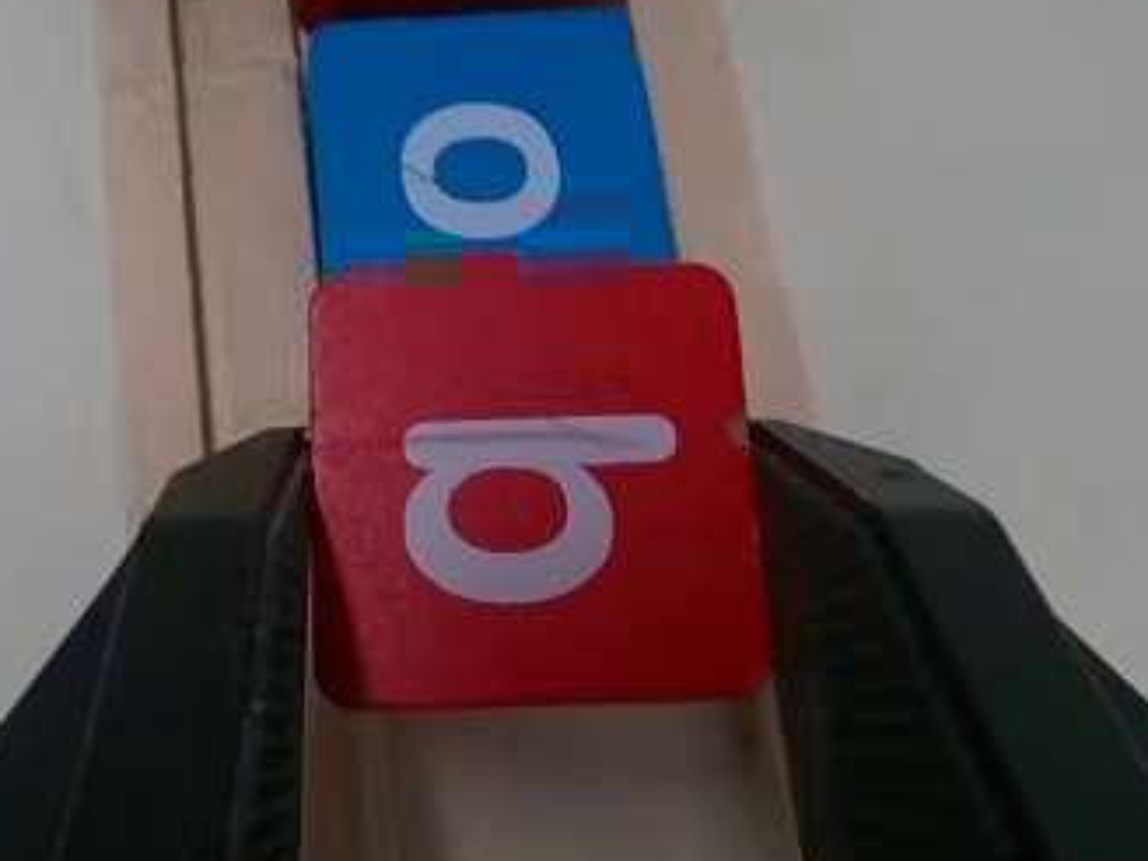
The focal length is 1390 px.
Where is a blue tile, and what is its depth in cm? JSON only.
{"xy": [463, 131], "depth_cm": 11.3}
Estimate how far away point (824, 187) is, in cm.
13.1
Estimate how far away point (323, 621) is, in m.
0.09
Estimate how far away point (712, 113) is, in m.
0.13
